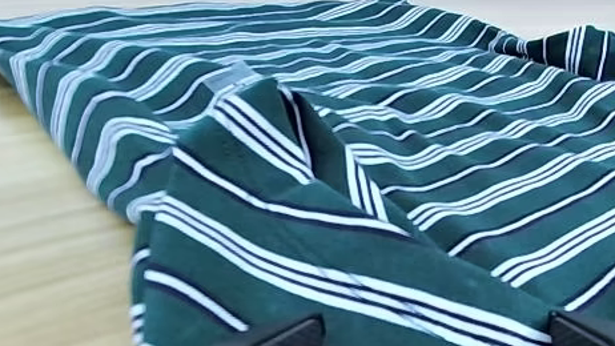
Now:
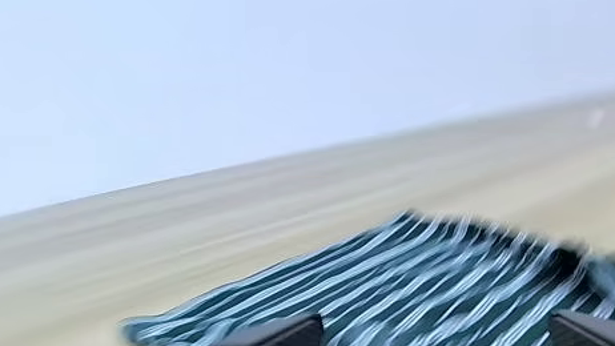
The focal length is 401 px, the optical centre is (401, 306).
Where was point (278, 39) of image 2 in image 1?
out of view
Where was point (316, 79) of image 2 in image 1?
out of view
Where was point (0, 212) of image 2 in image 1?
out of view
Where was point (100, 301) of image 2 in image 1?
out of view
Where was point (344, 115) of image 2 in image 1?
out of view
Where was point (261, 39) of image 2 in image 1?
out of view
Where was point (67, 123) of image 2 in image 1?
out of view
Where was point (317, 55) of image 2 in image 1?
out of view
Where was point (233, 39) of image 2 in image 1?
out of view
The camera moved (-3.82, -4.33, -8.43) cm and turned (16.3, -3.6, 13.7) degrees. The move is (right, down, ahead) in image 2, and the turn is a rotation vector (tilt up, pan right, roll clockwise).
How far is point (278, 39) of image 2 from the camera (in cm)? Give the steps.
Match in image 1: out of view, so can't triangulate
Depth by eye: about 59.9 cm
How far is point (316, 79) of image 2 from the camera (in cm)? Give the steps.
Match in image 1: out of view, so can't triangulate
Depth by eye: about 65.4 cm
